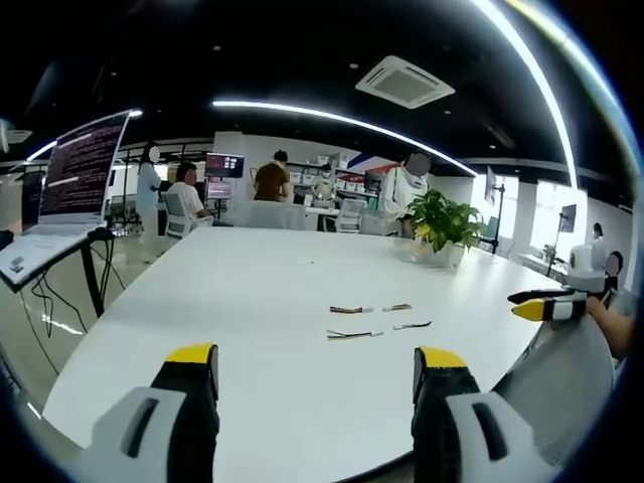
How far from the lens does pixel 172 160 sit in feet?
15.300

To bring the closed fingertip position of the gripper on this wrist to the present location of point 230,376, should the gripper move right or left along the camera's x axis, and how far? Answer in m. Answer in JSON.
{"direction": "left", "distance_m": 0.106}

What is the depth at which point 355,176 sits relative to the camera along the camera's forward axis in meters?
6.166

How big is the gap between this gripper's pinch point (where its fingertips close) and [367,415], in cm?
15.4

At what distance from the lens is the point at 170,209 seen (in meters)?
1.967

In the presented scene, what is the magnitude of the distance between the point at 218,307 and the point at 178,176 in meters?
2.326

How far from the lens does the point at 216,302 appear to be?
0.377 metres

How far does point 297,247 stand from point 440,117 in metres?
4.105

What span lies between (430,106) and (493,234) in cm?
256.6

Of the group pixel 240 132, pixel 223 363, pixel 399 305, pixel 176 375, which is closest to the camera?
pixel 176 375

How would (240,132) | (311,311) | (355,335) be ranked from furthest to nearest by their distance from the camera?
(240,132), (311,311), (355,335)

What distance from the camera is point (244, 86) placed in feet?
9.089

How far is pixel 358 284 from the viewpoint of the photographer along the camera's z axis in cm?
56.1

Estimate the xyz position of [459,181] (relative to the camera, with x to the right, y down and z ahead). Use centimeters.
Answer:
(435.9, -212.7, 532.5)

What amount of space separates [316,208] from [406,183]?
2055mm

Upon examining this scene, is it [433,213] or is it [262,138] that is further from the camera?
[262,138]

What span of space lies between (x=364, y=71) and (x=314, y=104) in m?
1.596

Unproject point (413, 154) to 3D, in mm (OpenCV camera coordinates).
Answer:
(854, -870, 1664)

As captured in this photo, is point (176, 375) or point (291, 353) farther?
point (291, 353)

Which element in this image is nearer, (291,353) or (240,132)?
(291,353)

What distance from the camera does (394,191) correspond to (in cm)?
165.4

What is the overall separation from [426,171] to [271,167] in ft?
6.121

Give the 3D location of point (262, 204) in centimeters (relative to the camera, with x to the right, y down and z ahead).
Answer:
(-34.4, -27.1, 122.8)

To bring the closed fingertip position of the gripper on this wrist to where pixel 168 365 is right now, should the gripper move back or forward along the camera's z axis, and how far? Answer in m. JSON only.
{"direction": "back", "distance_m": 0.056}

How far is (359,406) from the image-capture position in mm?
192

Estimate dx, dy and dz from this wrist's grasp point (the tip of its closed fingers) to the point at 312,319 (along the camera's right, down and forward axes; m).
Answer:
(-0.010, 0.076, 0.249)

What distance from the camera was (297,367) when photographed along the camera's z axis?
0.818 ft
